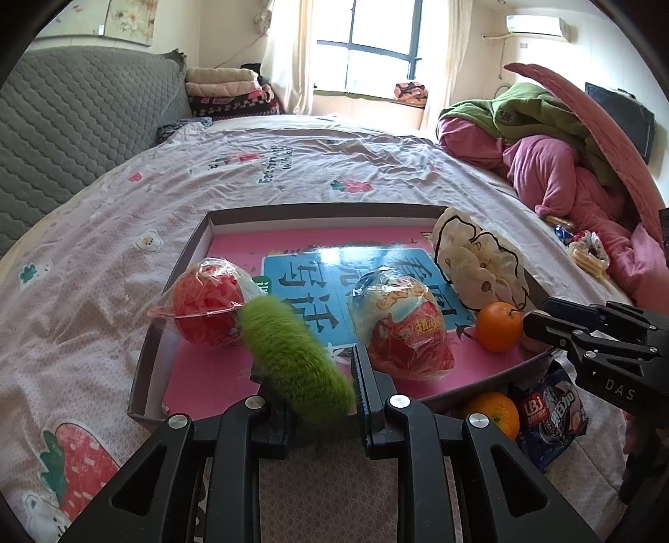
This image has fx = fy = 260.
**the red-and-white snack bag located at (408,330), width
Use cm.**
Something like 4.8 centimeters.

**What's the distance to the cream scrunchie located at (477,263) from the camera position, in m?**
I'd say 0.182 meters.

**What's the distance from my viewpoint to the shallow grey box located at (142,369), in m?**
Roughly 0.107 meters.

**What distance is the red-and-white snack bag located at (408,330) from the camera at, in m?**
Its depth is about 0.120 meters.

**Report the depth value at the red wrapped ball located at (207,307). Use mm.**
It's about 121 millimeters away.

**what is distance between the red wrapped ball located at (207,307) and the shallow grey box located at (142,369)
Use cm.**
About 5.4 centimeters, straight-line.

